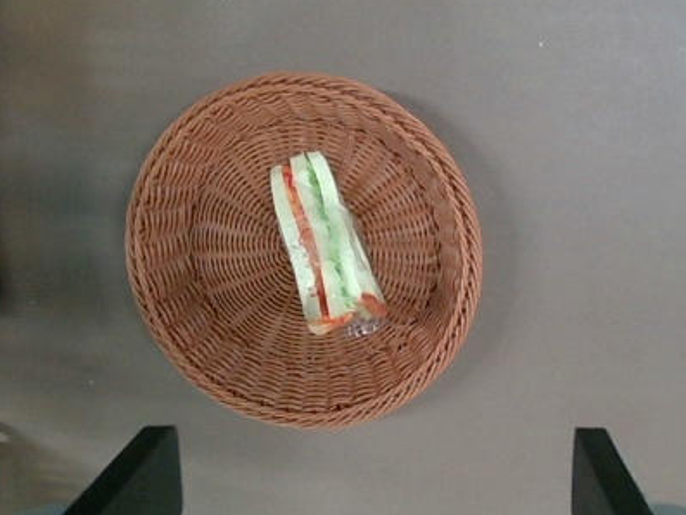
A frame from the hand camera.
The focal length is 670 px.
Comparing the sandwich at column 323, row 244 with the basket at column 204, row 267, the object at greater depth is the basket.
Comparing pixel column 196, row 230 and pixel column 676, row 120, the smaller distance from the camera belongs to pixel column 676, row 120.
Between the basket at column 204, row 267 and the sandwich at column 323, row 244, the distance is 6 inches.
The z-distance from the camera to pixel column 389, row 332 is 23 inches.
Between pixel column 685, row 462 and pixel column 11, row 171, the distance is 26 inches.
